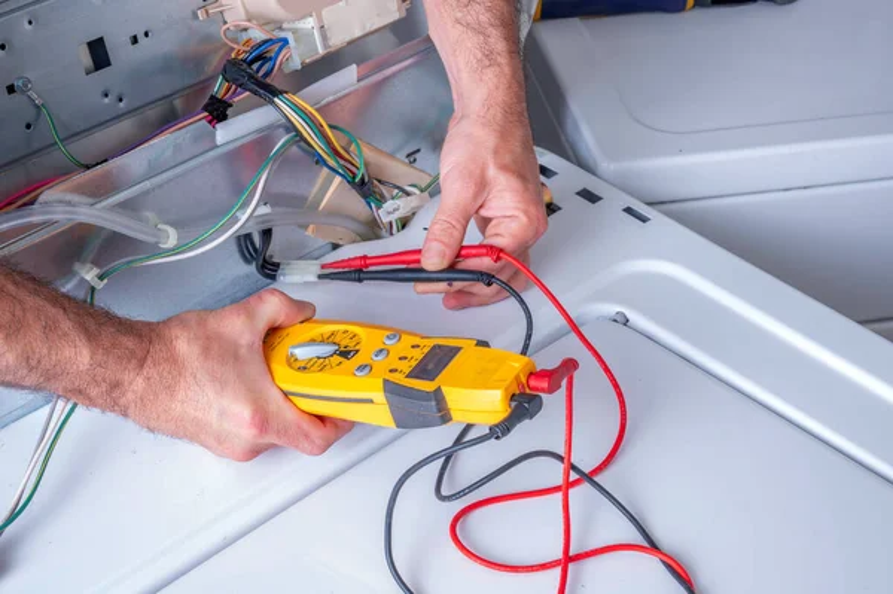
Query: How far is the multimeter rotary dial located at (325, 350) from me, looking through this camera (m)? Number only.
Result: 0.89
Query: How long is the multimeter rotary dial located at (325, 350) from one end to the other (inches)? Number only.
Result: 2
